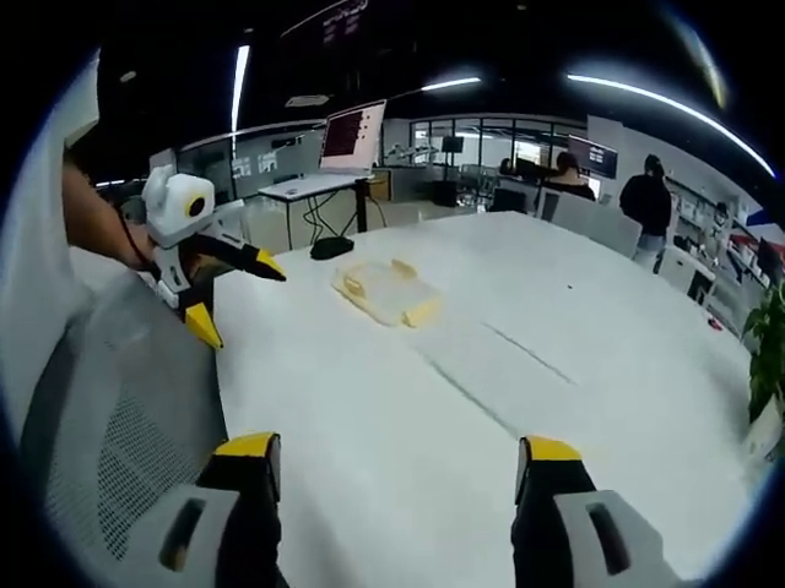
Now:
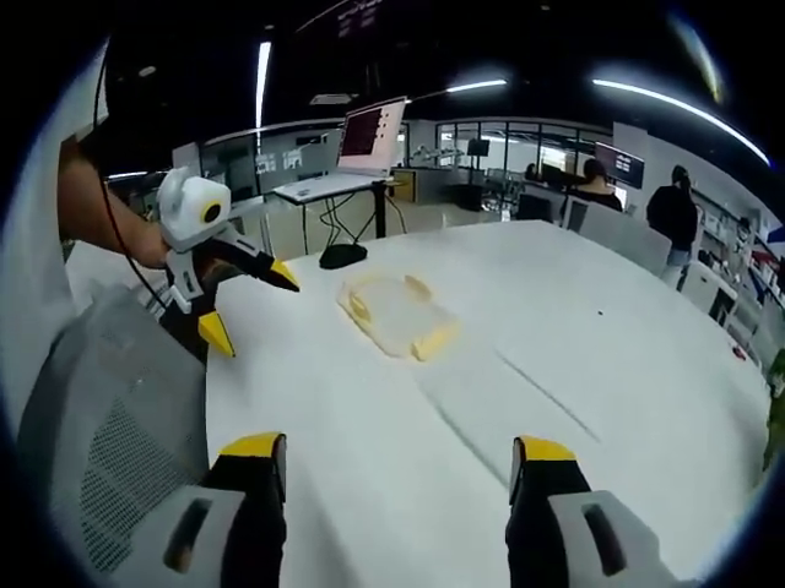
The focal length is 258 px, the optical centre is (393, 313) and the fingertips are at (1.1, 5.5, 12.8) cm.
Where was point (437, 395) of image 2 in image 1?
[429, 353]
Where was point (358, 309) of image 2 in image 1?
[353, 288]
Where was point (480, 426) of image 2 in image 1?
[473, 379]
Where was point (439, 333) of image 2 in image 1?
[426, 305]
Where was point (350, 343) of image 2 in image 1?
[345, 319]
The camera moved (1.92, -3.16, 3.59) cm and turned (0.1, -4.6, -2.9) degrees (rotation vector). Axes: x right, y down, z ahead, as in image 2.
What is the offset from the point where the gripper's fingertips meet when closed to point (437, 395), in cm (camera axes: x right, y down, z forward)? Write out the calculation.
Same point in image 1: (429, 353)
Lens distortion: small
Without the rotation = (429, 353) rotated by (-0.1, 4.6, 2.9) degrees = (448, 356)
Disparity in y = 356 - 395 = -39 px
Pixels from centre = 356 - 313 = 43 px
Depth = (focal length * move down - pixels from centre * move ahead) / disparity = (258 * (-3.16) - 43 * 3.59) / (-39) = (-815.28 - 154.37) / (-39) = -969.65 / (-39) = 24.9 cm
Right of the camera ≈ 4.4 cm
Down from the camera ≈ 8.2 cm
From the fingertips = (right, down, depth) - fingertips = (4.4, 8.2, 24.9) - (1.1, 5.5, 12.8) = (3.3, 2.7, 12.1) cm
Between the fingers? no
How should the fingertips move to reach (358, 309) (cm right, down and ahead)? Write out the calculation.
Same point in image 1: (353, 288)
Lens distortion: small
Without the rotation = (353, 288) rotated by (-0.1, 4.6, 2.9) degrees = (375, 287)
Disparity in y = 287 - 309 = -22 px
Pixels from centre = 287 - 313 = -26 px
Depth = (focal length * move down - pixels from centre * move ahead) / disparity = (258 * (-3.16) - (-26) * 3.59) / (-22) = (-815.28 - (-93.34)) / (-22) = -721.94 / (-22) = 32.8 cm
Right of the camera = (x - centre x) * depth / focal length = (358 - 393) * 32.8 / 258 = -4.4 cm
Down from the camera = (y - centre y) * depth / focal length = (309 - 313) * 32.8 / 258 = -0.5 cm
From the fingertips = (right, down, depth) - fingertips = (-4.4, -0.5, 32.8) - (1.1, 5.5, 12.8) = (-5.5, -6.0, 20.0) cm
Between the fingers? no
